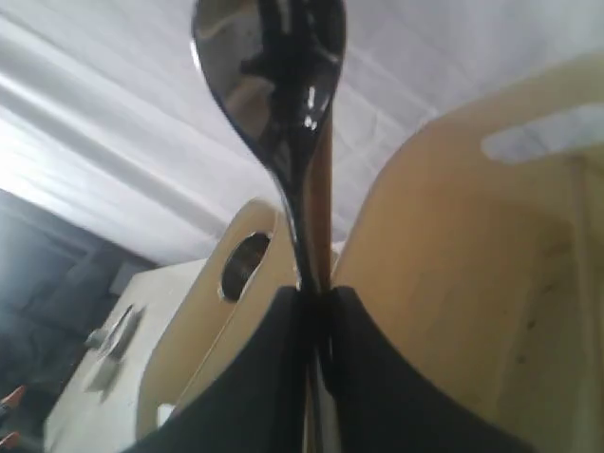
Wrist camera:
The z-distance from the camera to the spoon at (269, 66) is 0.093 m.
The additional distance from the camera to the spot at (30, 27), beyond the spot at (557, 181), is 0.283 m.
The distance from the camera to the spot at (470, 209) is 0.289 m.
The camera depth at the spot at (233, 207) is 0.824 m.
The spot at (199, 420) has a depth from the camera of 0.071 m.
The spot at (160, 86) has a depth from the camera of 0.543 m.
The direct distance between the spot at (199, 420) and the spoon at (269, 66) works out to 0.063 m.
The spot at (394, 157) is at a depth of 0.269 m.
